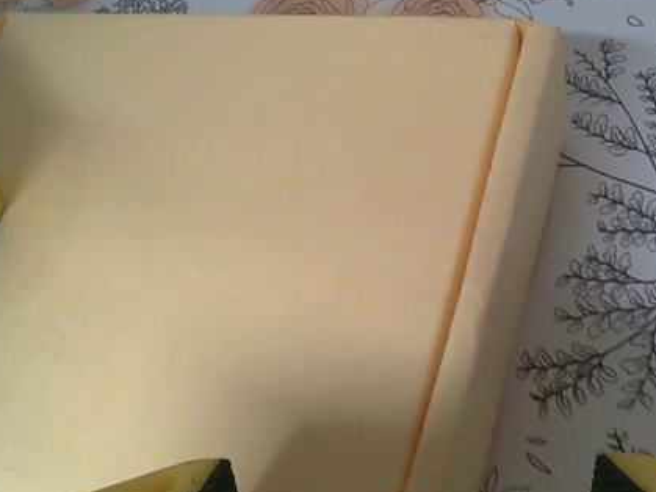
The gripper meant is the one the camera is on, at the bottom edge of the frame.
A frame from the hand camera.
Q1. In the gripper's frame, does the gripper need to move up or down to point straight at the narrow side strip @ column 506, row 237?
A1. up

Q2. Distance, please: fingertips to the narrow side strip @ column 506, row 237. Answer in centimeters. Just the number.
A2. 4.1

